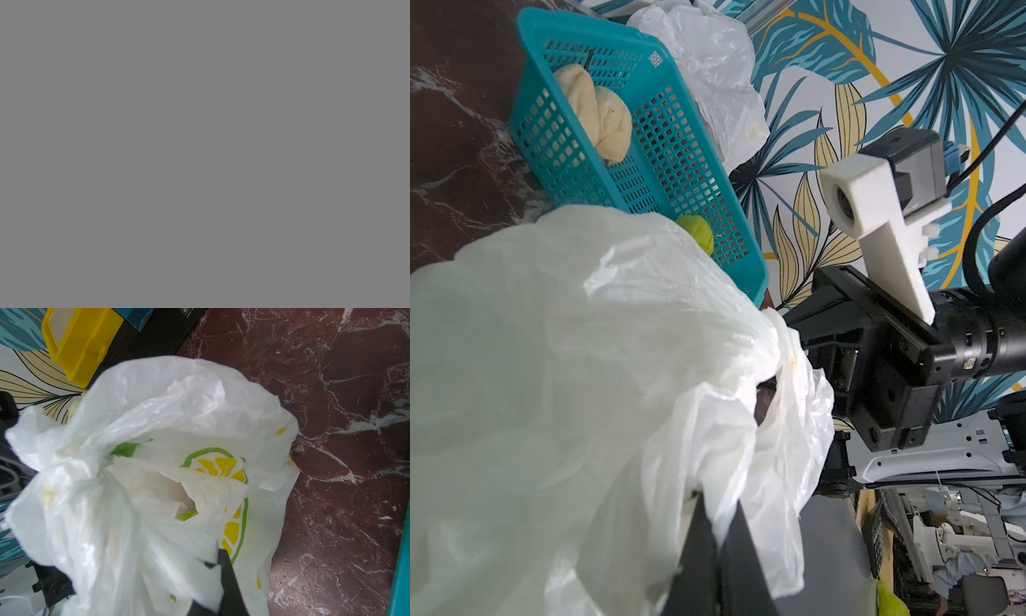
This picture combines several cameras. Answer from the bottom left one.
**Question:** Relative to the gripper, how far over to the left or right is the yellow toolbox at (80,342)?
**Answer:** About 9.1 inches left, I think.

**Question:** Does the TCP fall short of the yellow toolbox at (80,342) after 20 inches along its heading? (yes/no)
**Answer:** no

